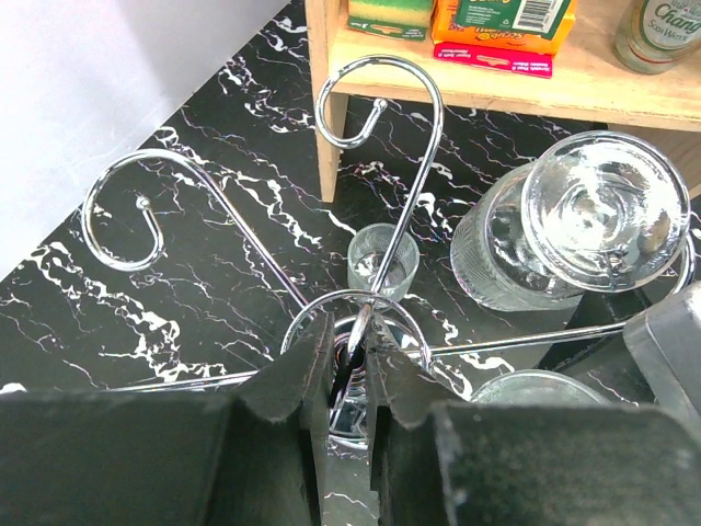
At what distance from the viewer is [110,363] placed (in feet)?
1.56

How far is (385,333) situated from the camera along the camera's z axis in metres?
0.12

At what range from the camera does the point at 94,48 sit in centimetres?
44.4

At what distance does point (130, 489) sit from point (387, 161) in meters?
0.57

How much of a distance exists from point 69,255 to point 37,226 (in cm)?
4.8

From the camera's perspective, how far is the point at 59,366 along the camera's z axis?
0.47 meters

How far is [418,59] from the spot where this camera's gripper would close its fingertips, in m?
0.29

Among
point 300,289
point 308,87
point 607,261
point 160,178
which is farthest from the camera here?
point 308,87

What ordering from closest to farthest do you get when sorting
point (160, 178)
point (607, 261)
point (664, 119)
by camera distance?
1. point (607, 261)
2. point (664, 119)
3. point (160, 178)

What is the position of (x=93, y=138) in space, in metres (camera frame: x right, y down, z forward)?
(-0.308, -0.153, 0.503)

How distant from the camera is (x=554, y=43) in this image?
34.2 centimetres

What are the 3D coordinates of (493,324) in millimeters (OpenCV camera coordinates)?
(167, 68, 503)

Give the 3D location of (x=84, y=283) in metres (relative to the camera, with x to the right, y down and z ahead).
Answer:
(-0.320, 0.020, 0.507)

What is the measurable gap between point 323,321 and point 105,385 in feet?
1.45

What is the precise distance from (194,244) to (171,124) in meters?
0.19

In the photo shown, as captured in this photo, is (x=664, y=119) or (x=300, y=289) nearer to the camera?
(x=664, y=119)

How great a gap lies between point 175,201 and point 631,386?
592 mm

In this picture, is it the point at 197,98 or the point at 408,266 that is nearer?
the point at 408,266

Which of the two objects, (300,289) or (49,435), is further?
(300,289)

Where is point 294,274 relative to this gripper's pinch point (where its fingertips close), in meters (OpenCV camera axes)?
(-0.068, -0.010, 0.369)

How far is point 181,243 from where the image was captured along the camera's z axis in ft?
1.73

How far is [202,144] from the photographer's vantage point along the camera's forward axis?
577mm

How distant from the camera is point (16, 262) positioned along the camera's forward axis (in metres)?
0.51

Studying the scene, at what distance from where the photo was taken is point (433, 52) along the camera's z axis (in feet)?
1.18

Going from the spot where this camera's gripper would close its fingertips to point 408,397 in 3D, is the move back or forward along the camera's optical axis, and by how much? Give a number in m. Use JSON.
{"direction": "back", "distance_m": 0.072}

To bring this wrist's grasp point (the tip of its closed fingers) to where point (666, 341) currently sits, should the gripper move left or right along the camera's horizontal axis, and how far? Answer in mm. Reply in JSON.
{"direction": "right", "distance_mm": 73}

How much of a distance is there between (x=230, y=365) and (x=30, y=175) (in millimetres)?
301
